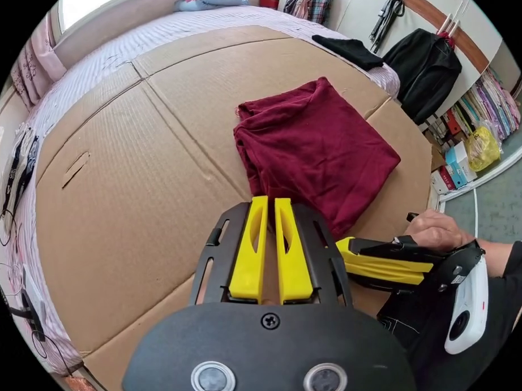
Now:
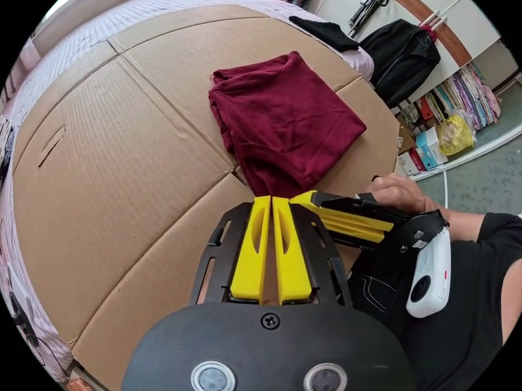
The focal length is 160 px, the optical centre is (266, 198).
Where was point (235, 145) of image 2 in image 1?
[264, 190]
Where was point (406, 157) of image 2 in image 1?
[436, 176]
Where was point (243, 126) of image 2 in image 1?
[271, 170]
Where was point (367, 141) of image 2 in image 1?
[401, 173]
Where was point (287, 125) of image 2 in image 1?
[318, 166]
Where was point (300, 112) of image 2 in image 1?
[332, 149]
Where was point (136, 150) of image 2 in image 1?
[160, 190]
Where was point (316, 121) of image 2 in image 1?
[349, 159]
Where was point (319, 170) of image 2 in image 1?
[352, 215]
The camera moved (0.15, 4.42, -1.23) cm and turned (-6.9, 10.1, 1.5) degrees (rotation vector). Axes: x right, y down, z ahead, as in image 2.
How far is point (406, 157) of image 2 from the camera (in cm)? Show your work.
In image 1: (436, 176)
Lens distortion: too large to triangulate
Estimated depth ~ 147.7 cm
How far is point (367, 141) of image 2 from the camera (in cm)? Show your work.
In image 1: (401, 173)
Lens distortion: too large to triangulate
Estimated depth ~ 37.3 cm
